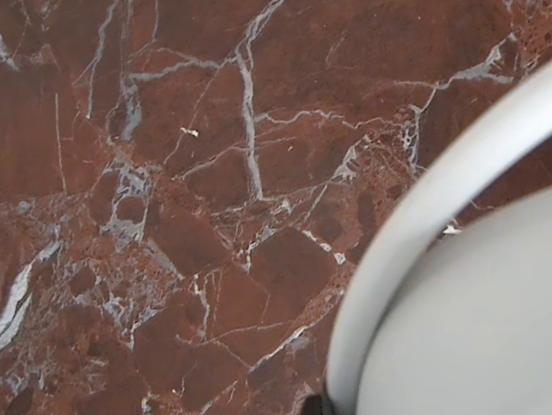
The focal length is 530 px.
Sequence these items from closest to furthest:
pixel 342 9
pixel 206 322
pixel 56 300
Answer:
pixel 342 9 < pixel 206 322 < pixel 56 300

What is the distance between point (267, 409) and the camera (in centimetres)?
32.0

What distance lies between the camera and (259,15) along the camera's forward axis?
0.977 ft

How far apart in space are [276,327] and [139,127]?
13.8 cm

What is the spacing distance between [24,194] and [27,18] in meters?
0.11

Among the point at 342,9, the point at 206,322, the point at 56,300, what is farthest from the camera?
the point at 56,300

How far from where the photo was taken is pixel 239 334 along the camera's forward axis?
32.2cm

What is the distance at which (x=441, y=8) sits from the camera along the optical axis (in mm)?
260

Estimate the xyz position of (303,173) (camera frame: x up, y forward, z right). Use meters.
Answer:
(0.019, 0.298, 0.017)

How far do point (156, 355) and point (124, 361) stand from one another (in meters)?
0.02

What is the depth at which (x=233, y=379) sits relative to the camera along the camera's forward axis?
326 millimetres

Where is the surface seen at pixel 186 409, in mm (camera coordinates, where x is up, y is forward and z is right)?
(-107, 340, -49)

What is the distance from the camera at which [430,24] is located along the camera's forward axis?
0.26 metres

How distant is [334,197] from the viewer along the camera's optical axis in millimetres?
292

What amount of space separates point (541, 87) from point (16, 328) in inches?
15.23

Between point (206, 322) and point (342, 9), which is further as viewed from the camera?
point (206, 322)

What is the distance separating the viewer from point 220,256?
12.68 inches

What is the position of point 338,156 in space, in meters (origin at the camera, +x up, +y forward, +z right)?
(0.027, 0.289, 0.036)

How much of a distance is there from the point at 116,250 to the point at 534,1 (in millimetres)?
276

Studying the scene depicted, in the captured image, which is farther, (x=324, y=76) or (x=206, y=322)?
(x=206, y=322)

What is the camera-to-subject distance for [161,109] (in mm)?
327

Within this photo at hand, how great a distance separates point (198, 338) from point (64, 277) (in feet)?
0.32
